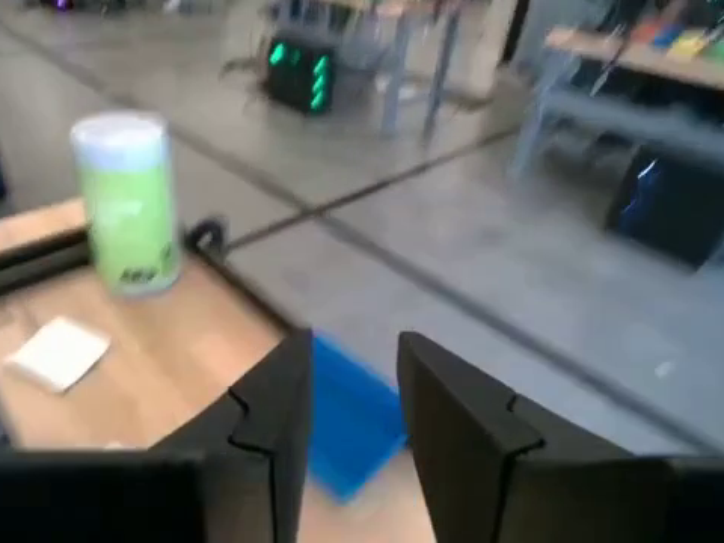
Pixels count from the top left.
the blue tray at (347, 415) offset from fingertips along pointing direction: 339 mm
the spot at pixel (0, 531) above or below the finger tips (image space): below
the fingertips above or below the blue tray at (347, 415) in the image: above
